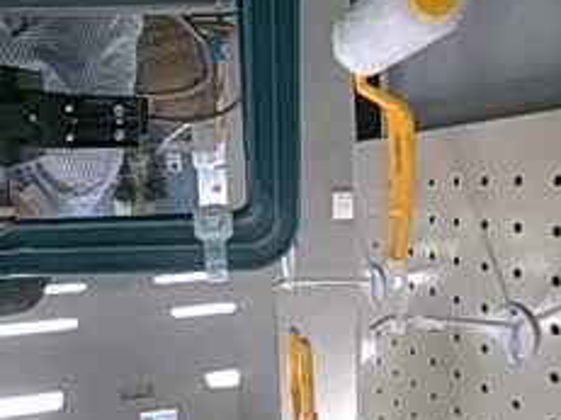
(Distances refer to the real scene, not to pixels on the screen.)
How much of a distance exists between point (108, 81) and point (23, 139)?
3.304ft

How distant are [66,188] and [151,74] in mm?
814

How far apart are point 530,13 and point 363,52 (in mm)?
136

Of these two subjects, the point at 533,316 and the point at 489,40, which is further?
the point at 489,40

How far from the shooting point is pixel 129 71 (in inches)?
48.77

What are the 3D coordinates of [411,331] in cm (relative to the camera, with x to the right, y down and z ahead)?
(11.1, 10.5, 45.8)

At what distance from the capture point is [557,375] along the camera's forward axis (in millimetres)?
323

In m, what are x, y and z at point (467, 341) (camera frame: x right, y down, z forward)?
(0.133, 0.095, 0.389)

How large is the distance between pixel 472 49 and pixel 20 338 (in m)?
4.282

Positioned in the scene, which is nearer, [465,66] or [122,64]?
[465,66]

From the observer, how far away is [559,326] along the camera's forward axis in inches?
12.41

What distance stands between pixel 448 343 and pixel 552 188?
15.1 centimetres

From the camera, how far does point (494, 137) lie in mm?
358

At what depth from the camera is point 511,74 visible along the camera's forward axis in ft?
1.259

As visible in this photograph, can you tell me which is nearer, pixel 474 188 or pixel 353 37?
pixel 353 37

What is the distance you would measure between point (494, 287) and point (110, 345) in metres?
3.920

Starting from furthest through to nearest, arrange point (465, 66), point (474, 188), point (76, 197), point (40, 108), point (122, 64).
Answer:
point (122, 64) → point (76, 197) → point (465, 66) → point (474, 188) → point (40, 108)

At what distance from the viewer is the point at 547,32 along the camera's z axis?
35.5cm

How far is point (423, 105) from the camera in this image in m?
0.479

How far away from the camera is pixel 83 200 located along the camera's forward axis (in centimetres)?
111.9

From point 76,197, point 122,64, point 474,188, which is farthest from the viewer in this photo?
point 122,64

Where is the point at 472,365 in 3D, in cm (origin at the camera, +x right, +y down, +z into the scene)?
(13.6, 11.2, 38.7)

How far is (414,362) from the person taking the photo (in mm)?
455
